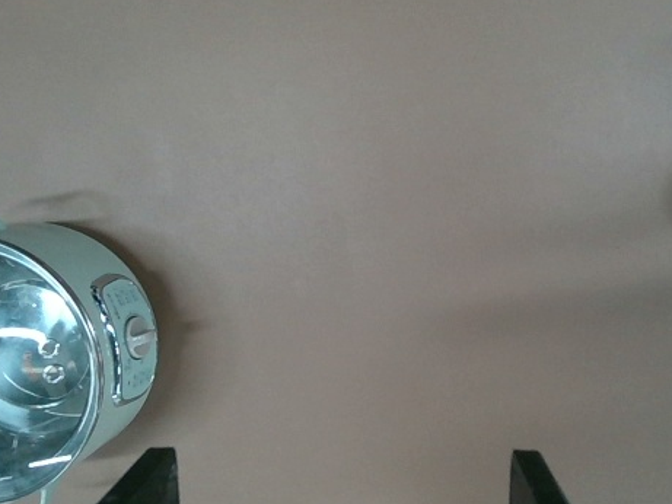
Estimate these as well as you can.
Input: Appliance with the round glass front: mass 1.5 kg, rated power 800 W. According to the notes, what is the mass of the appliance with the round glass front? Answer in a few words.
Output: 1.5 kg
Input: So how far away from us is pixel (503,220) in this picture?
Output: 0.583 m or so.
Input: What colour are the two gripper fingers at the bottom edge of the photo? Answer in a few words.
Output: Black
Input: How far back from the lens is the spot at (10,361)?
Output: Close to 0.581 m.
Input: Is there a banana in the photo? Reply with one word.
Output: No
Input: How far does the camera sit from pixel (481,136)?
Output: It's about 0.579 m away.
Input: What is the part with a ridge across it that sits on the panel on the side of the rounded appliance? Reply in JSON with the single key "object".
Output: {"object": "knob"}
